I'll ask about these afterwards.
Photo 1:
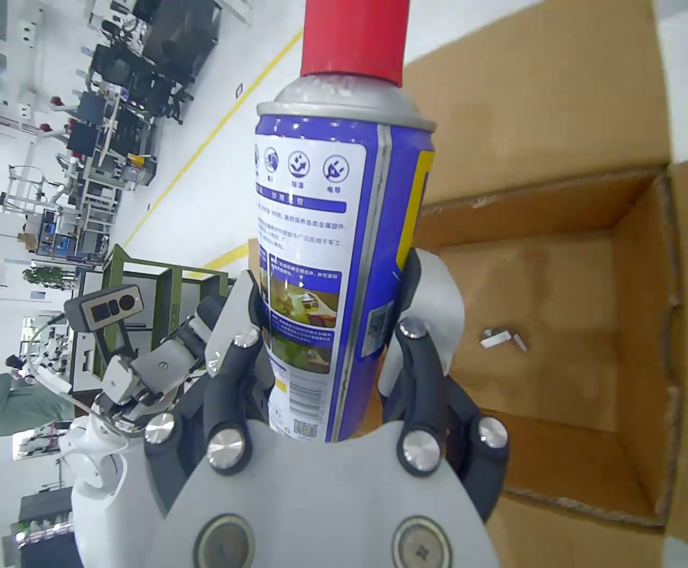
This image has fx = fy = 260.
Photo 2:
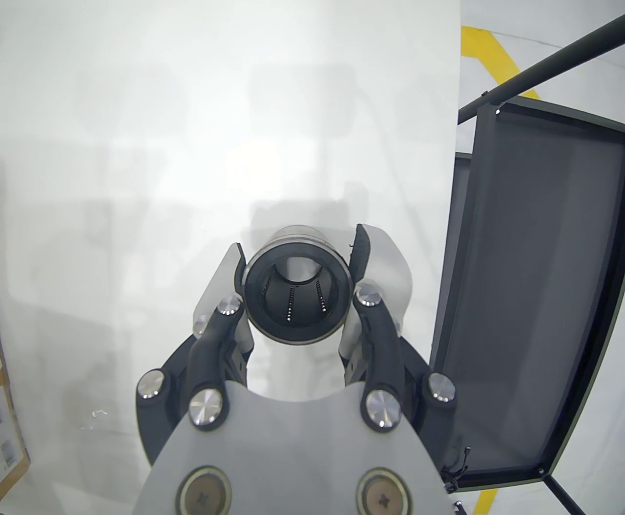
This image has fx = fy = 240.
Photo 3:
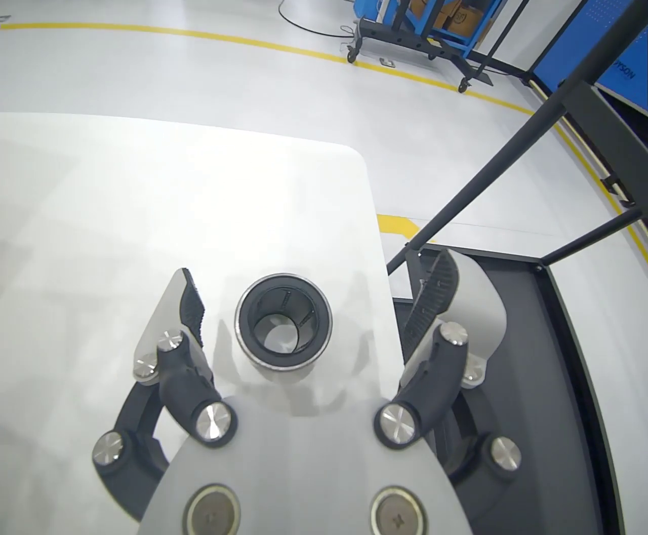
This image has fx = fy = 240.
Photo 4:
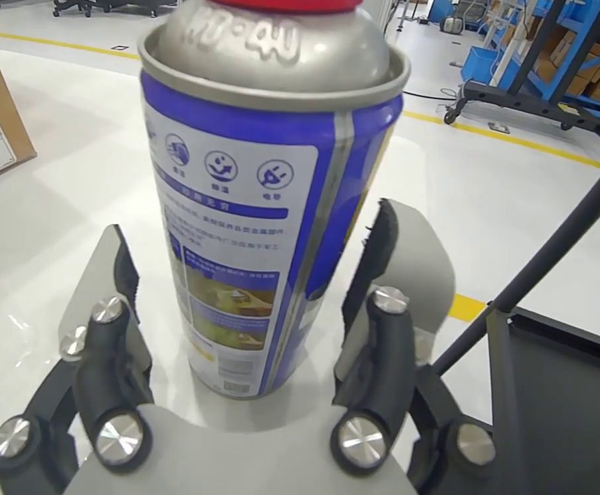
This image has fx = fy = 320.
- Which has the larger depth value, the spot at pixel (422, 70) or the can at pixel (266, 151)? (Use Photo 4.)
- the spot at pixel (422, 70)
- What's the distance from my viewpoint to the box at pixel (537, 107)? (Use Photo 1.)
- 163 mm
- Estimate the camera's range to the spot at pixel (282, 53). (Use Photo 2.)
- 142 mm
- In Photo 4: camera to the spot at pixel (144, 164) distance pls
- 276 mm
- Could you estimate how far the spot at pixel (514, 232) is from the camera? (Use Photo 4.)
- 1450 mm
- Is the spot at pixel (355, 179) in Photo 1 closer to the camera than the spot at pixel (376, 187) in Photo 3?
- yes
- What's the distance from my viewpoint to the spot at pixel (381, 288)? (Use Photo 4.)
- 88 mm
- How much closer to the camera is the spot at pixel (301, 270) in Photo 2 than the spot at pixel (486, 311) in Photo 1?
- 175 mm
